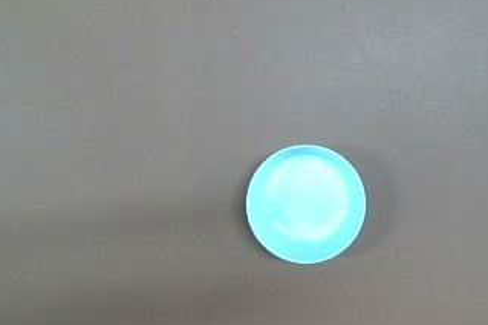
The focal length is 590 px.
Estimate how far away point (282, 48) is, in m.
0.609
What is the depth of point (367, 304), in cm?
65.4
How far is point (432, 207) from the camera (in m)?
0.633
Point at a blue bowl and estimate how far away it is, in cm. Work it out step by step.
Pixel: (306, 193)
Edge pixels: (247, 204), (364, 204)
Size in pixels = 364 − 247 = 117 px
Physical size ≈ 12.1 cm
Distance from the camera = focal length × physical size / size in pixels = 590 × 12.1 / 117 = 61.0 cm
